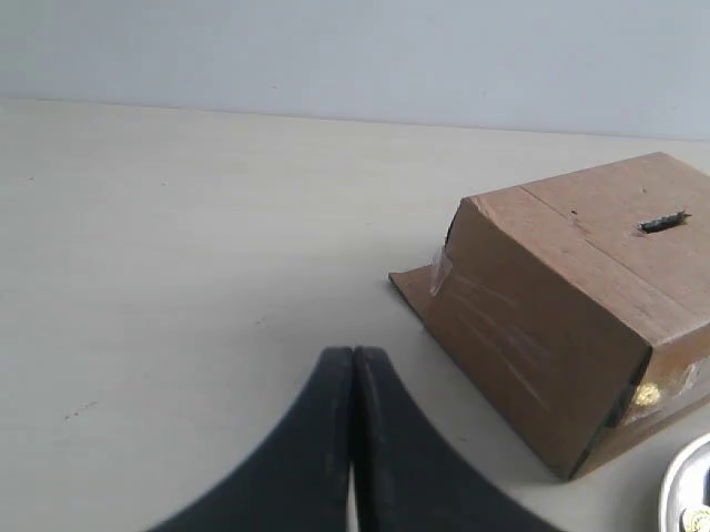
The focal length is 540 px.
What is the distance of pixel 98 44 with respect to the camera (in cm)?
58.2

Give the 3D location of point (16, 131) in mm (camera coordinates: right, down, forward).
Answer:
(-336, -110, 550)

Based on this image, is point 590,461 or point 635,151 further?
point 635,151

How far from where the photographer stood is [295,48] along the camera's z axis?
601mm

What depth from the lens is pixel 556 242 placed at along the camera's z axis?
29.4 centimetres

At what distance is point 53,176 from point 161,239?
14.1 cm

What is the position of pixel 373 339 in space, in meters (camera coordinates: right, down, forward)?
(0.013, 0.065, 0.360)

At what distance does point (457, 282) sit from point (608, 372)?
0.100 metres

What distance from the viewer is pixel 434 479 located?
7.0 cm

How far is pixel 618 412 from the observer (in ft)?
0.862

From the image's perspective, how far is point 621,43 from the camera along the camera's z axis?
62.8 centimetres

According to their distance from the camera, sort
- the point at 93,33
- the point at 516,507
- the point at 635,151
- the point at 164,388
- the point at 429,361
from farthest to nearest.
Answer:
the point at 635,151, the point at 93,33, the point at 429,361, the point at 164,388, the point at 516,507

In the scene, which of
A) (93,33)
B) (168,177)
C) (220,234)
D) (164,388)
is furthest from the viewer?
(93,33)

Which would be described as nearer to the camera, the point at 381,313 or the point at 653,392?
the point at 653,392

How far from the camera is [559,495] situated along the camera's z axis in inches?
11.27

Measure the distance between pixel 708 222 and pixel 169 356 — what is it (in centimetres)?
33.4

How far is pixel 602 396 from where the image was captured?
0.863ft

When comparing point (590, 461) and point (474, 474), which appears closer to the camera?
point (474, 474)

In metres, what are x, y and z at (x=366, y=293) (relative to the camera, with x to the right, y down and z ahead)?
(0.010, 0.038, 0.398)

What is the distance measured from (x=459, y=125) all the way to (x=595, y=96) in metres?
0.165

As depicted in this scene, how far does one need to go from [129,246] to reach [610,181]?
34.6cm

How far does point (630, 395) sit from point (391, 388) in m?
0.205

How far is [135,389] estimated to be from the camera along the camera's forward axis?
31.1cm
